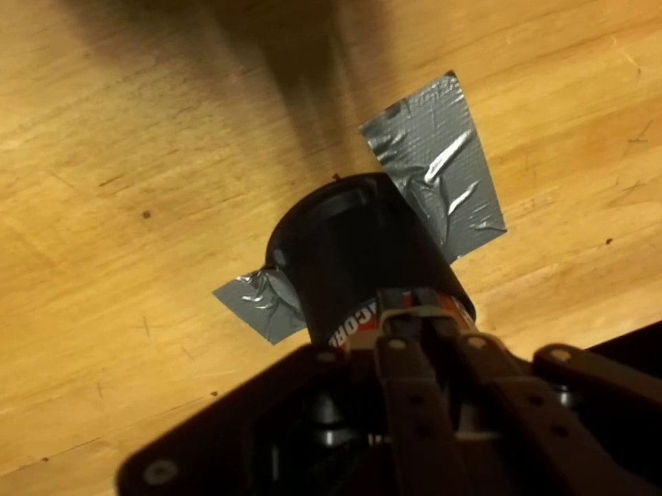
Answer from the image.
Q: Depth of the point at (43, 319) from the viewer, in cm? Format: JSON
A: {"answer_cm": 26.6}
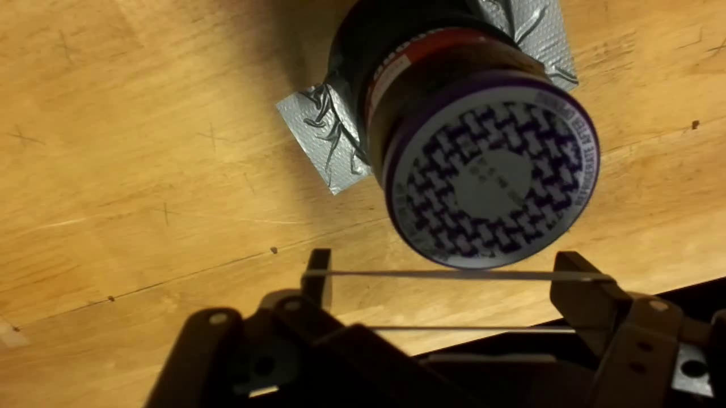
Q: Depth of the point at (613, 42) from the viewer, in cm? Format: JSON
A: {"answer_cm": 23.3}
